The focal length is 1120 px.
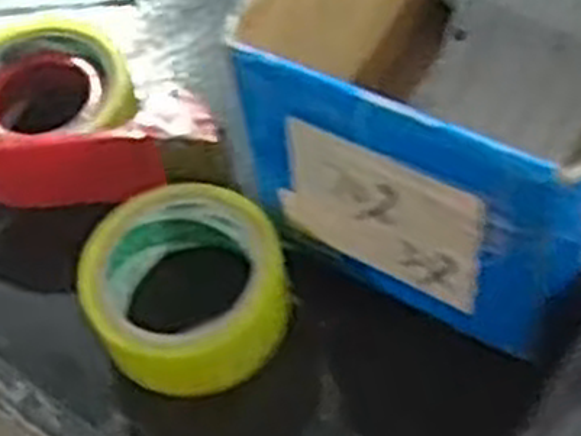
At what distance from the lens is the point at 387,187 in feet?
1.679

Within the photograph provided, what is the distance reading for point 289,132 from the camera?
0.526 m

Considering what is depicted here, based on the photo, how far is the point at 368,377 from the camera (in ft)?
1.900

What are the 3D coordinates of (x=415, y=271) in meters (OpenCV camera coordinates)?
(0.062, 0.027, 0.555)

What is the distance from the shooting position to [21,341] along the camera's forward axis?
61.7 cm

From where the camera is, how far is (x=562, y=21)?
623 mm

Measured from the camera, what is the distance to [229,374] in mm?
561

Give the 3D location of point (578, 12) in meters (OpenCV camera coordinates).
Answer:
(0.163, -0.116, 0.616)

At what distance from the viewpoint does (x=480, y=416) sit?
56.7cm

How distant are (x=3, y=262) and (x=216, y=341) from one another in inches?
5.84

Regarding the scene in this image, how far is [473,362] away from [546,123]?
0.558 ft

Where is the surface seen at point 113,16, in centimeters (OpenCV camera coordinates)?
(-11.3, -13.0, 72.9)

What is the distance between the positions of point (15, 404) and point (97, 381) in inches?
1.64

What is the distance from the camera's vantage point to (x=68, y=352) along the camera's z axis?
0.610m

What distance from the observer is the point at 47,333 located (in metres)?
0.617
